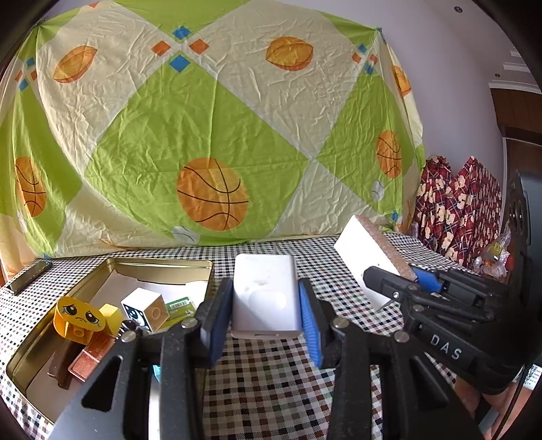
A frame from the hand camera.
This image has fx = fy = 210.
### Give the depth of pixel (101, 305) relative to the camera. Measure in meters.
I'd say 0.215 m.

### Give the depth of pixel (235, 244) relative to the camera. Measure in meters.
I'd say 0.493 m.

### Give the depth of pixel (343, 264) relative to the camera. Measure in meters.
I'd say 0.404 m.

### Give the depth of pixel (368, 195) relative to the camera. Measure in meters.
I'd say 0.556 m.

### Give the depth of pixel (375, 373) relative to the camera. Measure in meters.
I'd say 0.152 m.

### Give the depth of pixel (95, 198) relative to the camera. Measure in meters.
I'd say 0.348 m.

